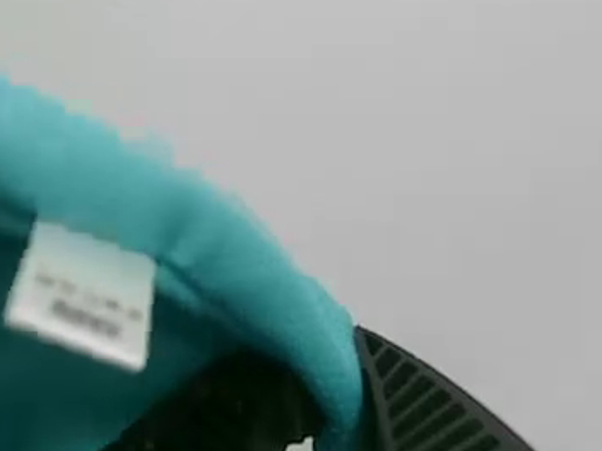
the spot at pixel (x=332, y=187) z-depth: 19.8 inches
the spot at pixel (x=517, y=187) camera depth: 19.3 inches
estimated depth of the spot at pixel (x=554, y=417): 19.9 inches
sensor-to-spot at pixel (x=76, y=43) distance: 19.8 inches
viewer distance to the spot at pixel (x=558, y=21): 18.7 inches
